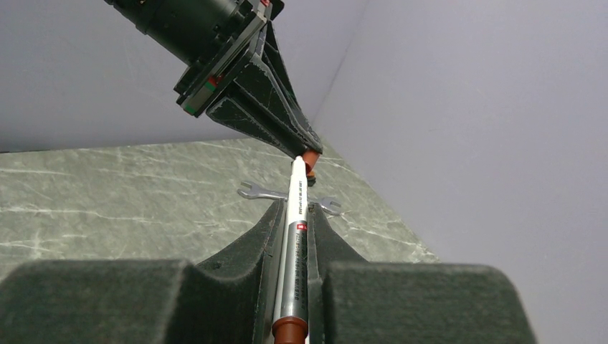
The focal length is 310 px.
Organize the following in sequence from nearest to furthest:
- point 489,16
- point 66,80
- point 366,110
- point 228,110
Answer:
point 228,110 < point 66,80 < point 489,16 < point 366,110

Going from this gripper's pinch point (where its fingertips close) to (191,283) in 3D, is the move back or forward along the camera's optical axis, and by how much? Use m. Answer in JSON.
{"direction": "back", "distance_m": 0.110}

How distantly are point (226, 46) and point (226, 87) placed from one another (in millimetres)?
25

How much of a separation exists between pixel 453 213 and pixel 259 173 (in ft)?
1.378

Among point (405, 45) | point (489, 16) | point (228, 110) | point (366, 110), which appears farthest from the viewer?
point (366, 110)

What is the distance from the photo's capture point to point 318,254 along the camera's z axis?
8.6 cm

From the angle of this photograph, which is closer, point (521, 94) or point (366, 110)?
point (521, 94)

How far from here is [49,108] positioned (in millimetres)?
513

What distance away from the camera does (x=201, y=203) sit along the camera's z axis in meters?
0.554

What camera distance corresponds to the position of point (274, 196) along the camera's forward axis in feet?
2.085

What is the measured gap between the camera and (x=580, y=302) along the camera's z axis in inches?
20.02

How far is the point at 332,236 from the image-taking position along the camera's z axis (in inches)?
3.99

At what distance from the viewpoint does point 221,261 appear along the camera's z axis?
0.255 ft

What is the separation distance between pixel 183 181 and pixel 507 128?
0.602 meters

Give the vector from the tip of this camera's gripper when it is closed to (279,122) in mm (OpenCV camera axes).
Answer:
(-15, -51, 62)

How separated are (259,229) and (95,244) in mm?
432

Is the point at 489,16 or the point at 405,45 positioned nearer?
the point at 489,16

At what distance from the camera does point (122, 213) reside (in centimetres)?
47.9

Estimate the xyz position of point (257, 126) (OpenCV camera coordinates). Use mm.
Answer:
(-36, -30, 213)

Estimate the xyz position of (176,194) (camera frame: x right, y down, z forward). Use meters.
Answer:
(-0.235, 0.042, 0.547)

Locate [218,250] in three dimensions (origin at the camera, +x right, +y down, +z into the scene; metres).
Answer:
(-0.145, 0.127, 0.493)

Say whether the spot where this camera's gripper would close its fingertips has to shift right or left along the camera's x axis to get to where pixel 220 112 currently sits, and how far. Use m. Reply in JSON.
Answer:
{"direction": "left", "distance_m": 0.053}

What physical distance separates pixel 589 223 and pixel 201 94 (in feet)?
1.985

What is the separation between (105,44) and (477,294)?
0.621 metres

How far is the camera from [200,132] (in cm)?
71.5

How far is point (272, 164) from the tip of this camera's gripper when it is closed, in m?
0.579
